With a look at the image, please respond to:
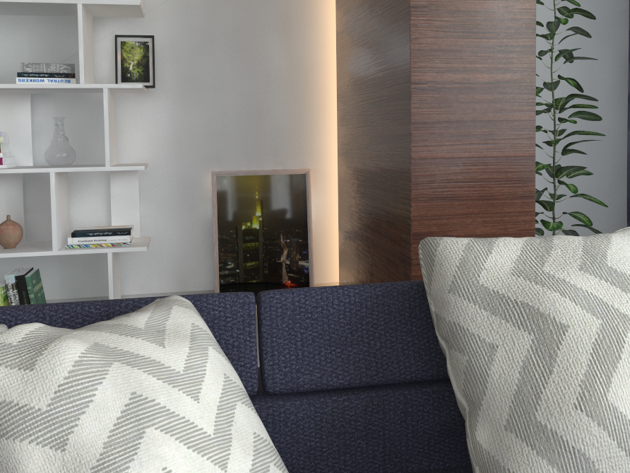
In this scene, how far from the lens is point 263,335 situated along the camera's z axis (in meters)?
1.05

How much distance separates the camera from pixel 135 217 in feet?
9.89

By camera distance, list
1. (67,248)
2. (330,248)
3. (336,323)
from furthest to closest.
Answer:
(330,248) → (67,248) → (336,323)

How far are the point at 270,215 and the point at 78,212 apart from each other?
3.04ft

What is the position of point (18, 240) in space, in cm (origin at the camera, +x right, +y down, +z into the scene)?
(-131, 2, 277)

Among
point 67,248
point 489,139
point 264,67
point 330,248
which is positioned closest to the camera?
point 489,139

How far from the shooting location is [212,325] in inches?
40.8

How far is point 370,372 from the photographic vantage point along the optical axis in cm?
108

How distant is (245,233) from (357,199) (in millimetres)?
669

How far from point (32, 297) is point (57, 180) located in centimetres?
53

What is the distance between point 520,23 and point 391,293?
1.39 meters

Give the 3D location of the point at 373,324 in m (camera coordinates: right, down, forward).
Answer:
(0.10, 0.15, 1.09)

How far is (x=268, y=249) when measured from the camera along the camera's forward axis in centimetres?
316

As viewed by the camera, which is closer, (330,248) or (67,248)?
(67,248)

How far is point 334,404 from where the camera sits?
3.47 feet

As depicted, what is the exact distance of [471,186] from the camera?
6.96 ft

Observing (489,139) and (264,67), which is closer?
(489,139)

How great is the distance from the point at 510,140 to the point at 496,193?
0.19 metres

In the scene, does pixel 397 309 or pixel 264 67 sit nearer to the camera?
pixel 397 309

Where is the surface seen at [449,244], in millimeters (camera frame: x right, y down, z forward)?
(223, 12, 1043)

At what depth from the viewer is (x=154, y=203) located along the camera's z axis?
120 inches

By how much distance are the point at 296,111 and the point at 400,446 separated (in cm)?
227

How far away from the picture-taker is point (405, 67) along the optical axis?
206 cm
